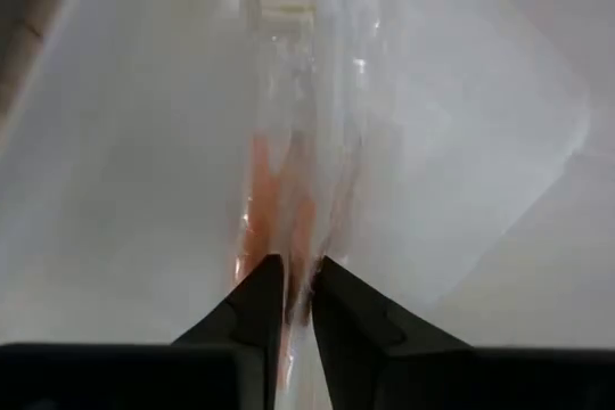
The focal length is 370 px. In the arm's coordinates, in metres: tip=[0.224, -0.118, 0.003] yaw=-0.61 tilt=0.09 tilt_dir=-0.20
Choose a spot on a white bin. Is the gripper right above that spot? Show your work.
White bin: pixel (114, 171)
Going straight down, the gripper lands at: (294, 260)
Gap right in the picture ≈ -0.054 m
Gap up in the picture ≈ 0.027 m
Picture right, in the arm's axes = (cos(yaw), sin(yaw)) = (cos(-0.61), sin(-0.61)) = (0.820, -0.573)
Picture up, in the arm's axes = (-sin(yaw), cos(yaw)) = (0.573, 0.820)
Move = gap right × picture right + gap up × picture up = -0.054 × (0.820, -0.573) + 0.027 × (0.573, 0.820) = (-0.029, 0.053) m
Target = tip + move = (0.224, -0.118) + (-0.029, 0.053) = (0.195, -0.065) m
Length of the move = √((-0.029)² + 0.053²) = 0.060 m
Lined up (within 0.02 m)? 0.060 ≥ 0.02, so no
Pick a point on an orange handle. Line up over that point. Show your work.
Orange handle: pixel (264, 195)
Going straight down, the gripper lands at: (294, 260)
Gap right in the picture ≈ -0.009 m
Gap up in the picture ≈ 0.020 m
Picture right, in the arm's axes = (cos(yaw), sin(yaw)) = (cos(-0.61), sin(-0.61)) = (0.820, -0.573)
Picture up, in the arm's axes = (-sin(yaw), cos(yaw)) = (0.573, 0.820)
Move = gap right × picture right + gap up × picture up = -0.009 × (0.820, -0.573) + 0.020 × (0.573, 0.820) = (0.004, 0.022) m
Target = tip + move = (0.224, -0.118) + (0.004, 0.022) = (0.228, -0.096) m
Length of the move = √(0.004² + 0.022²) = 0.022 m
Already lined up (within 0.02 m)? 0.022 ≥ 0.02, so no
